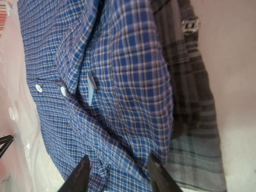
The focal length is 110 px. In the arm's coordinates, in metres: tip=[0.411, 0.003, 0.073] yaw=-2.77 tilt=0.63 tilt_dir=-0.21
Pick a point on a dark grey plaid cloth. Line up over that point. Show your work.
Dark grey plaid cloth: at (194, 101)
Going straight down, the gripper lands at: (126, 154)
Offset right in the image ≈ 0.050 m
Offset up in the image ≈ 0.047 m
Image right, in the arm's axes = (cos(yaw), sin(yaw)) = (cos(-2.77), sin(-2.77)) = (-0.932, -0.363)
Image up, in the arm's axes = (-sin(yaw), cos(yaw)) = (0.363, -0.932)
Move = offset right · image right + offset up · image up = 0.050 · (-0.932, -0.363) + 0.047 · (0.363, -0.932) = (-0.030, -0.062) m
Goal = tip + move = (0.411, 0.003) + (-0.030, -0.062) = (0.381, -0.059) m
Length of the move = √((-0.030)² + (-0.062)²) = 0.069 m
Lined up to begin with (within 0.02 m)? 0.069 ≥ 0.02, so no
